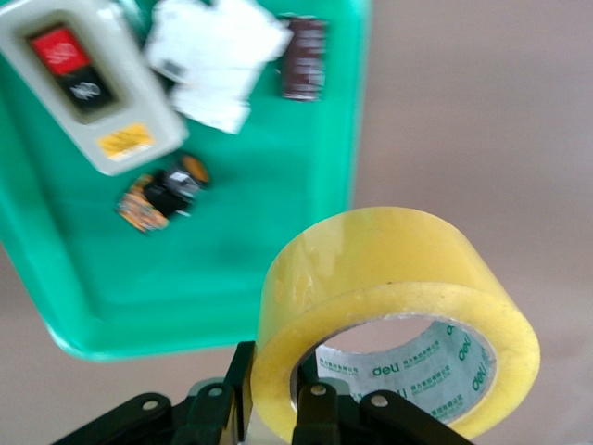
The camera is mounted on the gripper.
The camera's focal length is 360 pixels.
Need the closer of the spot at pixel (18,131) and the green rectangular plastic tray at (233,269) to the camera. Answer: spot at pixel (18,131)
Do you have the roll in sight? Return a boolean. Answer: true
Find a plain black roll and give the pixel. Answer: not visible
Let me know the depth of the spot at pixel (140,283). (in centimeters) Just the number. Answer: 33.7
